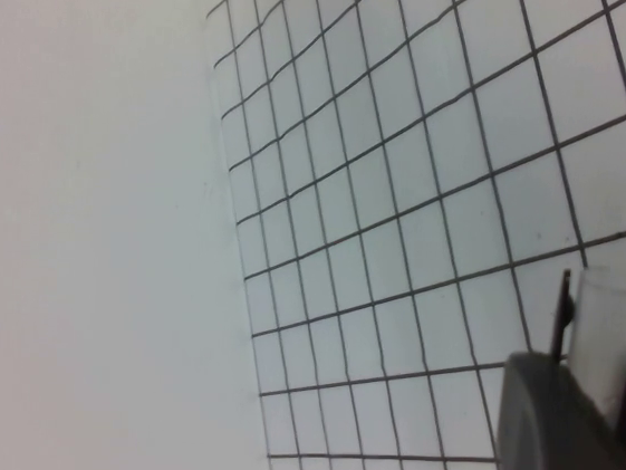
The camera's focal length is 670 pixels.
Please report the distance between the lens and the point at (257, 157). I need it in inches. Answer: 25.4
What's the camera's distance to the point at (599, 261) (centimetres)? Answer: 34.2
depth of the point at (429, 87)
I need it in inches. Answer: 17.8
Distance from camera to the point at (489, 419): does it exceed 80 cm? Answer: No.
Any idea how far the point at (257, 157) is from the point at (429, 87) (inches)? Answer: 9.2
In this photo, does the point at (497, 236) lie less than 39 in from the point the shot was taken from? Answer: Yes.
